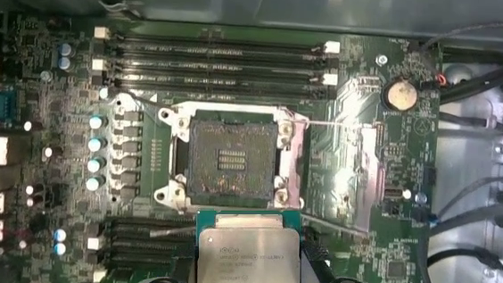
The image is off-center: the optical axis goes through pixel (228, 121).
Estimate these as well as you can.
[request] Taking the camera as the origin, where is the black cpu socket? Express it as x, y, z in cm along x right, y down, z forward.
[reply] (0.2, 2.3, 24.3)
